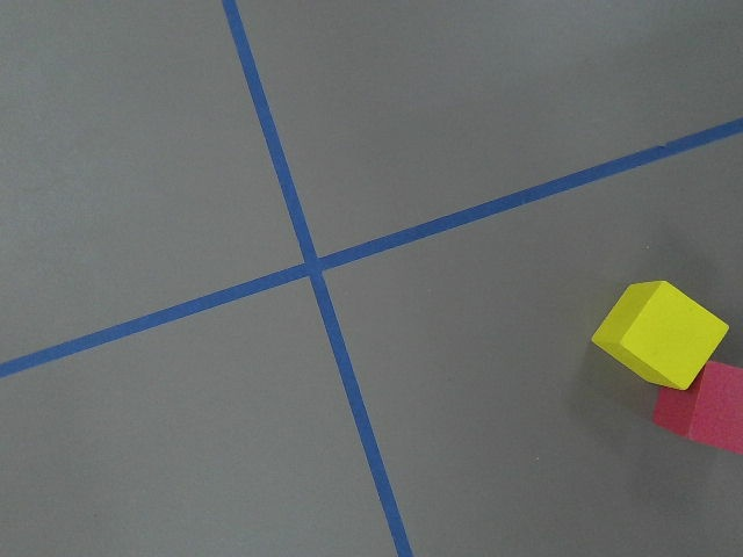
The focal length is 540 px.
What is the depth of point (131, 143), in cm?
40.2
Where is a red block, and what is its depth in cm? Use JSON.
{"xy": [702, 412], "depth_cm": 32.5}
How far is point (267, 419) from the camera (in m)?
0.386
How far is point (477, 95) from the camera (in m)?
0.393
